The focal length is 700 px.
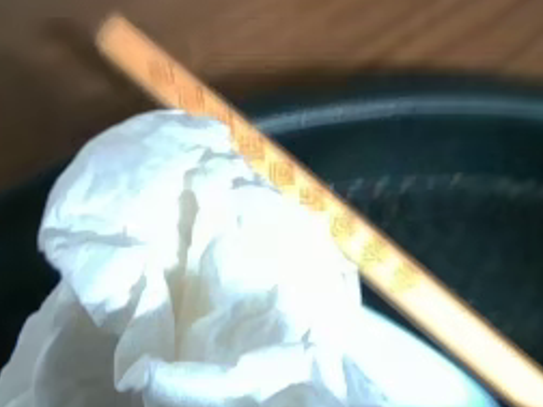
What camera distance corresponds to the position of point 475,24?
0.608ft

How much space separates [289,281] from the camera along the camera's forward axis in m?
0.08

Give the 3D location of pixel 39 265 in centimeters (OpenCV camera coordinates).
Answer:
(-4.5, 1.2, 13.1)

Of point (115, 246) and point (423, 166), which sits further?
point (423, 166)

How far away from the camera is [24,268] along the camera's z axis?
0.13 m

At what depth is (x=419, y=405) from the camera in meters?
0.13

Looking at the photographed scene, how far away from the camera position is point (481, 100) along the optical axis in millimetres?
153

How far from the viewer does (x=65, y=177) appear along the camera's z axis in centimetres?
8.6

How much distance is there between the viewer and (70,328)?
0.09 metres

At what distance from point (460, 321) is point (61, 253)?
0.08 m

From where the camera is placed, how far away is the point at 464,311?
130 millimetres

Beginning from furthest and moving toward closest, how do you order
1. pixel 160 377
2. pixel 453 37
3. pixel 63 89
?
1. pixel 453 37
2. pixel 63 89
3. pixel 160 377

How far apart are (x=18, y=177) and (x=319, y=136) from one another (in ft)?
0.21

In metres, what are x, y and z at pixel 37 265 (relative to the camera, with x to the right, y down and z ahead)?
(-0.045, 0.012, 0.131)

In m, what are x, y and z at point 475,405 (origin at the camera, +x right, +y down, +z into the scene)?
(0.037, 0.037, 0.132)

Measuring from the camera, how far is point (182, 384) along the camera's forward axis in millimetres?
72

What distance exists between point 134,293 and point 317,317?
0.02 m

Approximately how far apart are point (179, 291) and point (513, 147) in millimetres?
104

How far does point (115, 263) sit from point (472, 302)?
0.10 metres

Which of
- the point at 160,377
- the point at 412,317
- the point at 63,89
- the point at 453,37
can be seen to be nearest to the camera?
the point at 160,377

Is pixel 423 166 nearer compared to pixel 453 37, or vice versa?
pixel 423 166

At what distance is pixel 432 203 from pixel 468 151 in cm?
1.4
